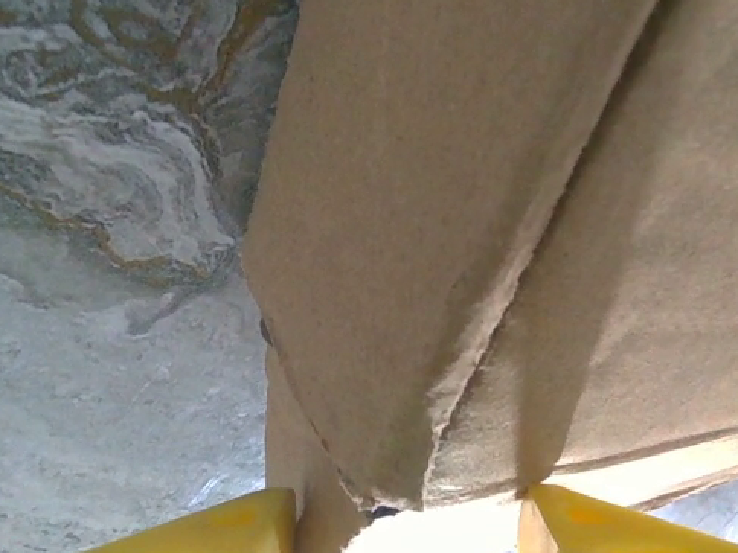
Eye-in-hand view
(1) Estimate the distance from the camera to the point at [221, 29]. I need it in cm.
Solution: 8.2 centimetres
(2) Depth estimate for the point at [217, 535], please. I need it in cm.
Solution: 7.4 centimetres
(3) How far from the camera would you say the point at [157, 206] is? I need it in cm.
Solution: 9.2 centimetres
